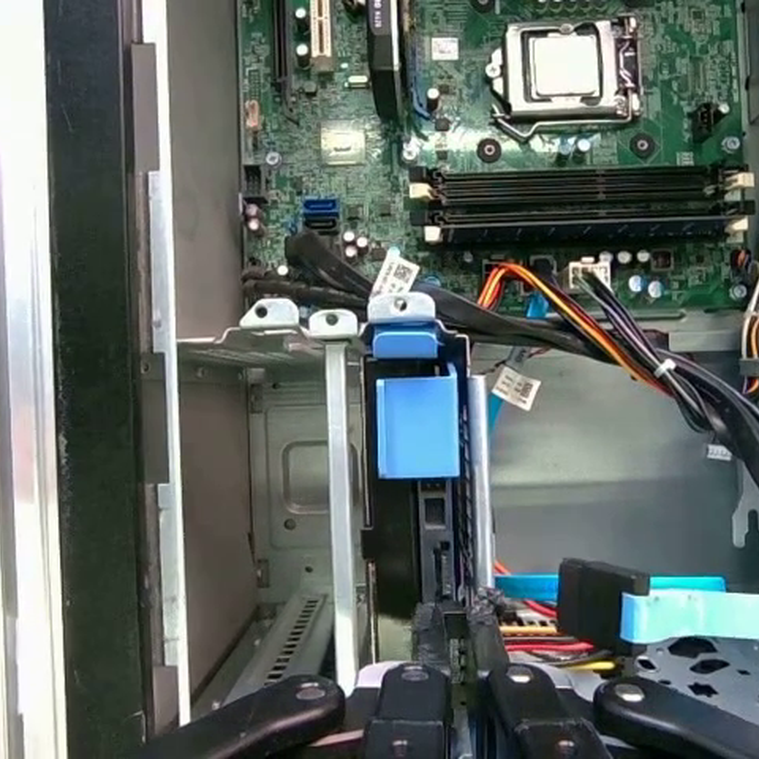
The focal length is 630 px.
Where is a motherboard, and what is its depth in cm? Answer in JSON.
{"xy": [459, 135], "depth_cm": 30.2}
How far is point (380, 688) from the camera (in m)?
0.110
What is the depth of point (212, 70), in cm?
26.1
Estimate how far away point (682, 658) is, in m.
0.258
